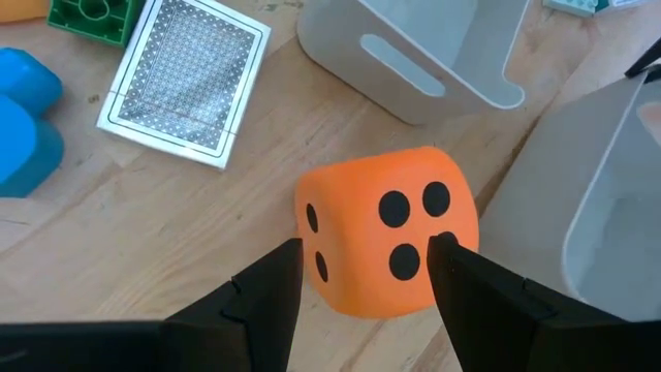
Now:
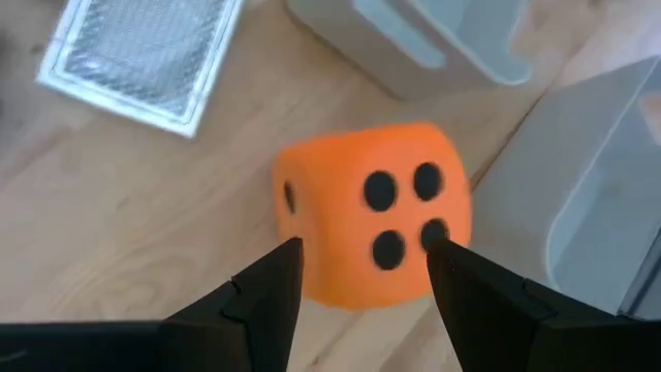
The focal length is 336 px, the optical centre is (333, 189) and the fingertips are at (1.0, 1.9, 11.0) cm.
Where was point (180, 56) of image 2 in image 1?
[212, 98]
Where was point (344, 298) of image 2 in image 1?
[365, 307]
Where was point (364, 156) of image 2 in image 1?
[377, 178]
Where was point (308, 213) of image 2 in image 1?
[329, 231]
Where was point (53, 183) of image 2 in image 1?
[104, 213]
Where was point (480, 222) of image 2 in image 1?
[494, 237]
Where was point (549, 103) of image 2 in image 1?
[549, 122]
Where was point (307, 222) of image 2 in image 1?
[329, 239]
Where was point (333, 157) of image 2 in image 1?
[350, 180]
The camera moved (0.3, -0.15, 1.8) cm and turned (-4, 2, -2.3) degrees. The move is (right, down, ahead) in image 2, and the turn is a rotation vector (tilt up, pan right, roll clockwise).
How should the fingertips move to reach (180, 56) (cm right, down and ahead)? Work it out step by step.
Match in image 1: (212, 98)
Lens distortion: small
Without the rotation = (212, 98) rotated by (4, -2, 2.3) degrees = (200, 66)
Disparity in x = 200 - 180 = 20 px
Pixels from centre = 200 - 333 = -133 px
Depth = (focal length × move right - pixels from centre × move ahead) / disparity = (336 × 0.3 - (-133) × 1.8) / 20 = (100.8 - (-239.4)) / 20 = 340.2 / 20 = 17.0 cm
Right of the camera = (x - centre x) × depth / focal length = (180 - 333) × 17.0 / 336 = -7.7 cm
Down from the camera = (y - centre y) × depth / focal length = (56 - 189) × 17.0 / 336 = -6.7 cm
Offset = (right, down, depth) - fingertips = (-7.7, -6.7, 17.0) - (1.0, 1.9, 11.0) = (-8.7, -8.6, 6.0) cm
Between the fingers? no
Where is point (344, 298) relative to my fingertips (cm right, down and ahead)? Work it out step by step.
Match in image 1: (365, 307)
Lens distortion: small
Without the rotation = (365, 307) rotated by (4, -2, 2.3) degrees = (348, 282)
Disparity in y = 282 - 298 = -16 px
Pixels from centre = 282 - 189 = 93 px
Depth = (focal length × move down - pixels from centre × move ahead) / disparity = (336 × (-0.15) - 93 × 1.8) / (-16) = (-50.4 - 167.4) / (-16) = -217.8 / (-16) = 13.6 cm
Right of the camera = (x - centre x) × depth / focal length = (344 - 333) × 13.6 / 336 = 0.4 cm
Down from the camera = (y - centre y) × depth / focal length = (298 - 189) × 13.6 / 336 = 4.4 cm
Offset = (right, down, depth) - fingertips = (0.4, 4.4, 13.6) - (1.0, 1.9, 11.0) = (-0.6, 2.5, 2.6) cm
Between the fingers? no
